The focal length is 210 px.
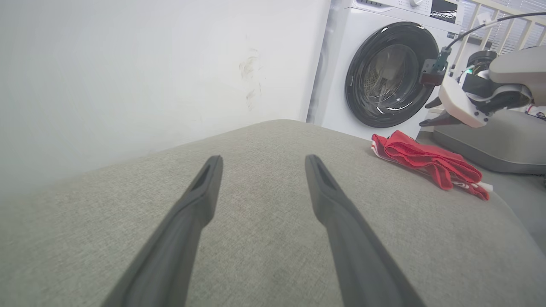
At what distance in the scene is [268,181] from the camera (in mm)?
259

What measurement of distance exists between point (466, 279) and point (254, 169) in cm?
23.6

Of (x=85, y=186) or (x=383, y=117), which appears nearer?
(x=85, y=186)

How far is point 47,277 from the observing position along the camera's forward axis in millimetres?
120

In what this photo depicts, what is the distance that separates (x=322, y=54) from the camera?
1.006m

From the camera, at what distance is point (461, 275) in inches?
6.77

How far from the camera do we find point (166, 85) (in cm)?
47.7

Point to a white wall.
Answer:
(127, 64)

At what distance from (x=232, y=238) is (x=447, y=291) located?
175 mm

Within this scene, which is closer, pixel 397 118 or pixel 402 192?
pixel 402 192

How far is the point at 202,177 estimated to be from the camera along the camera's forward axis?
88 mm

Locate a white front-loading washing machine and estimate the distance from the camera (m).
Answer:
(383, 72), 1.023 m

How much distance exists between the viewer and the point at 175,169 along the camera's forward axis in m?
0.266

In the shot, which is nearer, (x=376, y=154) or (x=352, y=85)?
(x=376, y=154)

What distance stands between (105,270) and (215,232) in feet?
0.249

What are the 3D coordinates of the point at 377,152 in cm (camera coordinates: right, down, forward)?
(18.2, 0.9, 36.7)

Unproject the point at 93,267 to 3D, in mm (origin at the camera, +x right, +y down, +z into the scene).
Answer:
(-119, 80, 132)

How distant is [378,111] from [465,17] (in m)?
0.608

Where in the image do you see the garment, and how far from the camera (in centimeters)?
[426,160], 32.1 centimeters

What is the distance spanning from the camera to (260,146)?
362 millimetres
